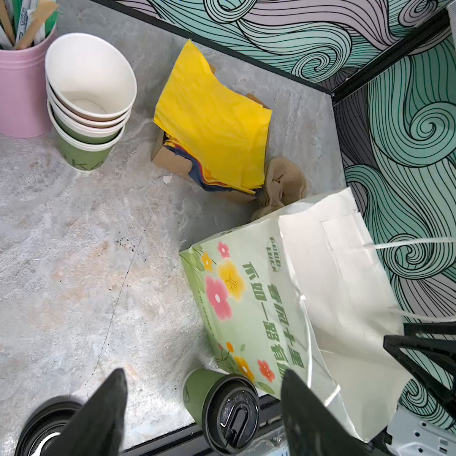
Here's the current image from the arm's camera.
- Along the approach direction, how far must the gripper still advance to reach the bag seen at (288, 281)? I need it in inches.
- That'd be 5.4 in.
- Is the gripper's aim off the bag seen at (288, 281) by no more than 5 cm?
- Nope.
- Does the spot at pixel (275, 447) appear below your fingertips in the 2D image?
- Yep.
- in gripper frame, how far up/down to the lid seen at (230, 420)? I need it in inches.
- Move 10.2 in down.
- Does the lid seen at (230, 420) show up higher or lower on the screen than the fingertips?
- In the photo, the lid seen at (230, 420) appears lower than the fingertips.
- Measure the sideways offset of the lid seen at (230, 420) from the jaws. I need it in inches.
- 1.3 in right, approximately.
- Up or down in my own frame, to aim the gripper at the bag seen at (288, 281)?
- Shift down.
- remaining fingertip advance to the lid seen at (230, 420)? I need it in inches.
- Roughly 5.0 in ahead of the tips.
